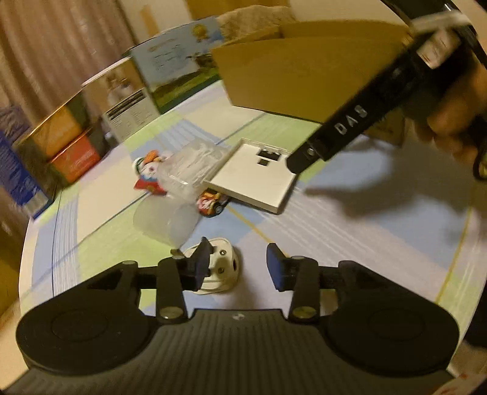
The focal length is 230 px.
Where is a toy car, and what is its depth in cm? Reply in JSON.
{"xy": [212, 202], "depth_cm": 23.6}
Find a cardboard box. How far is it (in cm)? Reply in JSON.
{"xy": [175, 63], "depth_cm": 49.3}
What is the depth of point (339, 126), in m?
0.110
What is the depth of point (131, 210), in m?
0.296
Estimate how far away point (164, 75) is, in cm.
49.1
